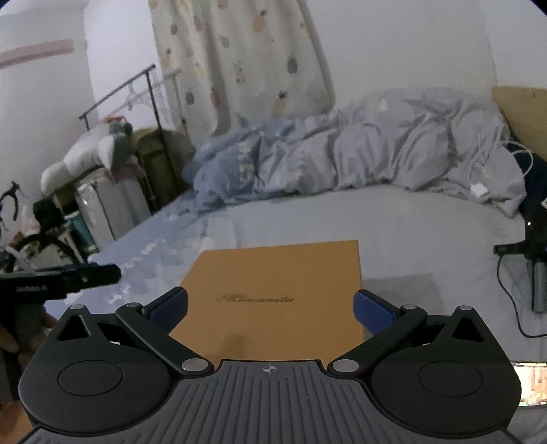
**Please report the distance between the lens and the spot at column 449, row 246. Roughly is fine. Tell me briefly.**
482 mm, roughly.

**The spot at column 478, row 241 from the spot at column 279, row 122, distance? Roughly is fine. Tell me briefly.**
Around 1162 mm, point to point.

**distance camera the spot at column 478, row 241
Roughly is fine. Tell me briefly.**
Somewhere near 462 mm.

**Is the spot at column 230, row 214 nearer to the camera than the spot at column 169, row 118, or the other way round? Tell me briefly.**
That would be the spot at column 230, row 214.

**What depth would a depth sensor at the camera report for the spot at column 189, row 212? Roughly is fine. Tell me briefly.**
Somewhere near 1109 mm.

